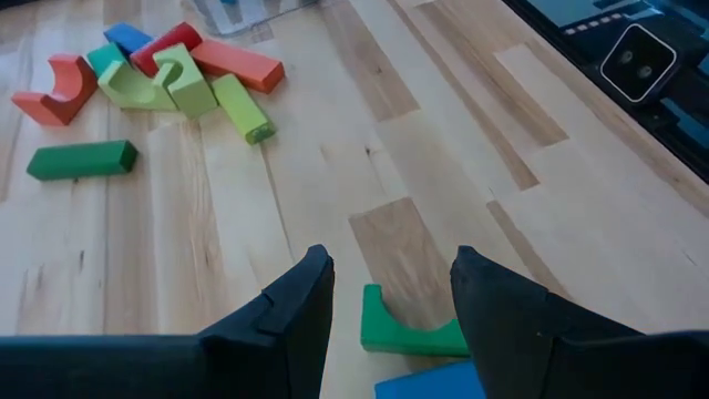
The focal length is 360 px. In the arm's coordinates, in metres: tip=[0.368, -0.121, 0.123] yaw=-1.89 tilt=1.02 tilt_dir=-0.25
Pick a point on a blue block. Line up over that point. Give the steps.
Blue block: at (449, 381)
Where the gripper would land: (397, 346)
Gap right in the picture ≈ 0.024 m
Gap up in the picture ≈ -0.013 m
Picture right, in the arm's axes = (cos(yaw), sin(yaw)) = (cos(-1.89), sin(-1.89)) = (-0.314, -0.949)
Picture up, in the arm's axes = (-sin(yaw), cos(yaw)) = (0.949, -0.314)
Move = gap right × picture right + gap up × picture up = 0.024 × (-0.314, -0.949) + (-0.013) × (0.949, -0.314) = (-0.020, -0.019) m
New position = tip + move = (0.368, -0.121) + (-0.020, -0.019) = (0.348, -0.140) m
Length of the move = √((-0.020)² + (-0.019)²) = 0.028 m
Lined up to begin with (within 0.02 m)? 0.028 ≥ 0.02, so no
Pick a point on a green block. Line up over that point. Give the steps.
Green block: at (104, 159)
Where the gripper would land: (397, 346)
Gap right in the picture ≈ -0.213 m
Gap up in the picture ≈ 0.142 m
Picture right, in the arm's axes = (cos(yaw), sin(yaw)) = (cos(-1.89), sin(-1.89)) = (-0.314, -0.949)
Picture up, in the arm's axes = (-sin(yaw), cos(yaw)) = (0.949, -0.314)
Move = gap right × picture right + gap up × picture up = -0.213 × (-0.314, -0.949) + 0.142 × (0.949, -0.314) = (0.202, 0.158) m
New position = tip + move = (0.368, -0.121) + (0.202, 0.158) = (0.570, 0.037) m
Length of the move = √(0.202² + 0.158²) = 0.256 m
Lined up to begin with (within 0.02 m)? 0.256 ≥ 0.02, so no
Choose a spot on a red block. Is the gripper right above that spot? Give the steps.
Red block: at (52, 109)
Where the gripper would land: (397, 346)
Gap right in the picture ≈ -0.279 m
Gap up in the picture ≈ 0.197 m
Picture right, in the arm's axes = (cos(yaw), sin(yaw)) = (cos(-1.89), sin(-1.89)) = (-0.314, -0.949)
Picture up, in the arm's axes = (-sin(yaw), cos(yaw)) = (0.949, -0.314)
Move = gap right × picture right + gap up × picture up = -0.279 × (-0.314, -0.949) + 0.197 × (0.949, -0.314) = (0.275, 0.203) m
New position = tip + move = (0.368, -0.121) + (0.275, 0.203) = (0.643, 0.082) m
Length of the move = √(0.275² + 0.203²) = 0.342 m
Lined up (within 0.02 m)? 0.342 ≥ 0.02, so no
